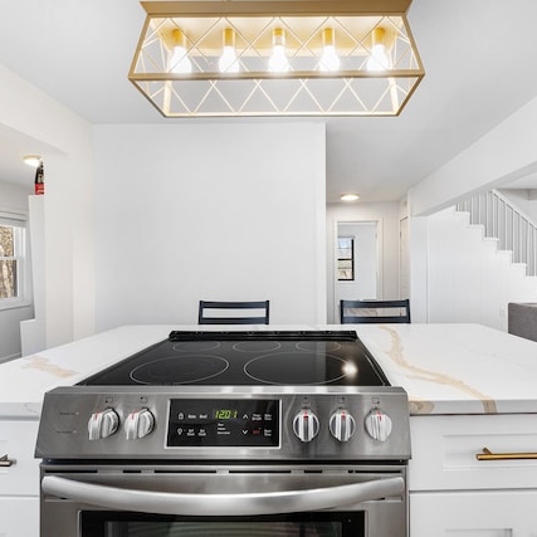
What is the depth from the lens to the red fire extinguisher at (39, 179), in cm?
320.5
